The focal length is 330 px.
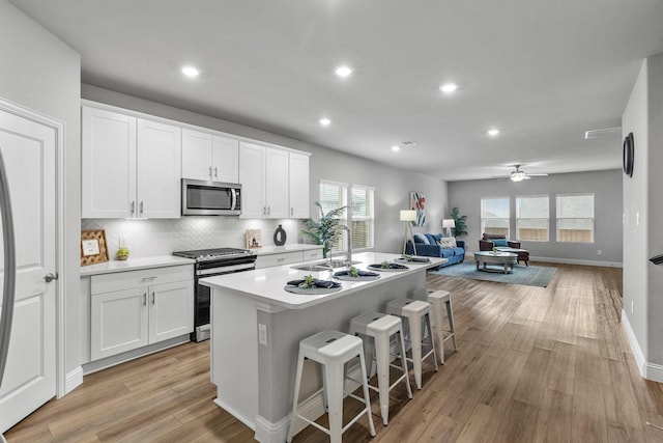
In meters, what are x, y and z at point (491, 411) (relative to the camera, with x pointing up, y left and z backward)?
(-1.35, -1.14, -2.34)

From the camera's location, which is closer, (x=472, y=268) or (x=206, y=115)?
(x=206, y=115)

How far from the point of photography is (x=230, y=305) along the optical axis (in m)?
2.29

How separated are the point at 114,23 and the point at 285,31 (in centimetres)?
118

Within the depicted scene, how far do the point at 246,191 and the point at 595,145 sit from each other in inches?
243

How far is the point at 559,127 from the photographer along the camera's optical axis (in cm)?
480

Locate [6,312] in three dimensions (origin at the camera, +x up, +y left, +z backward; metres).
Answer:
(-0.25, 0.89, -0.90)

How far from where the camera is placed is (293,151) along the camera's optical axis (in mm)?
5035

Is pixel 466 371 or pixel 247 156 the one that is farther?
pixel 247 156

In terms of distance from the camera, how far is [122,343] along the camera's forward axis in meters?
3.01

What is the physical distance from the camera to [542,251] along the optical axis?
10.0 m

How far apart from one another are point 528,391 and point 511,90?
9.41ft

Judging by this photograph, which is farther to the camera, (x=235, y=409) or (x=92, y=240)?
(x=92, y=240)

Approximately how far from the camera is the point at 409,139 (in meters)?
5.52

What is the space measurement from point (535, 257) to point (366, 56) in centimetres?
982

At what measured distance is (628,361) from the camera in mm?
3115

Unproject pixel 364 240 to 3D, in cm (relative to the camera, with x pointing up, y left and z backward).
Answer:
(-41, -72, -726)

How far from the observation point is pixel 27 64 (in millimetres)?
2236

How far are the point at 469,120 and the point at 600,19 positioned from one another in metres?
2.27

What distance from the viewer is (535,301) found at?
5.34 metres

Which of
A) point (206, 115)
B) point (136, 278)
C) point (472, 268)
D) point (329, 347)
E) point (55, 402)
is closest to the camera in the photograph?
point (329, 347)

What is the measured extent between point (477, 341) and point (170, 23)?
406cm

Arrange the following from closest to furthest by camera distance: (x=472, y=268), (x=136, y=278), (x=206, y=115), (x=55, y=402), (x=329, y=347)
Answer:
(x=329, y=347) < (x=55, y=402) < (x=136, y=278) < (x=206, y=115) < (x=472, y=268)
